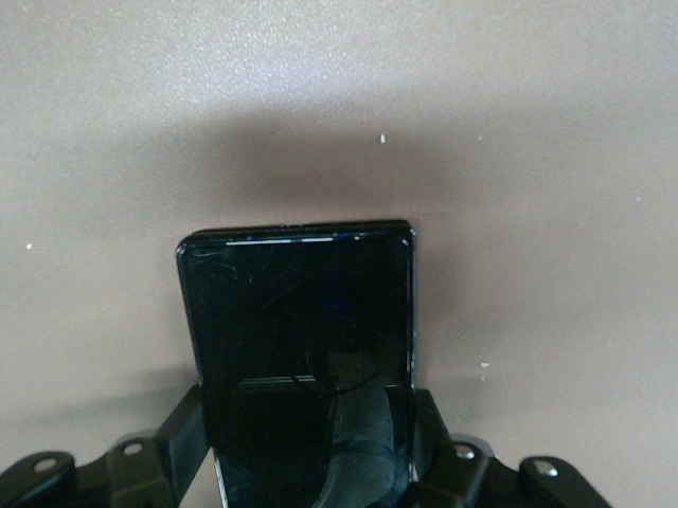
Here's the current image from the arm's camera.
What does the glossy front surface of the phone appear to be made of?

Apparently glass.

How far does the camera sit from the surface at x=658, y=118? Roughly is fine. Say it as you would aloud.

twelve centimetres

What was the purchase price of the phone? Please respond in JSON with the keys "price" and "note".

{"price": null, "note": "The purchase price cannot be determined from the photo."}

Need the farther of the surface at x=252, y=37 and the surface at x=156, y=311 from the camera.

the surface at x=156, y=311

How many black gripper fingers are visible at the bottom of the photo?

Two black gripper fingers are visible.

